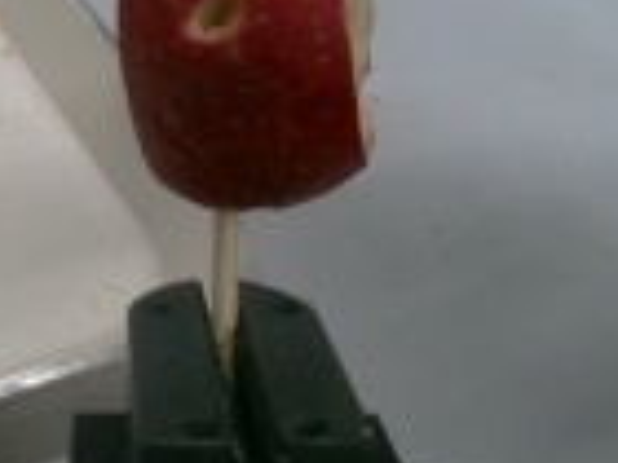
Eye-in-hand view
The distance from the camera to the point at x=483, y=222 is 0.233 metres.
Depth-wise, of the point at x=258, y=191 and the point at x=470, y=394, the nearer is the point at x=258, y=191.
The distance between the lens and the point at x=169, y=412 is 0.079 metres.
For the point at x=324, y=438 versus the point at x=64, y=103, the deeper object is the point at x=64, y=103.
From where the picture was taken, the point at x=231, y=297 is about 0.092 metres away.
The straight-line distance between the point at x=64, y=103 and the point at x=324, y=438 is 0.132 metres.
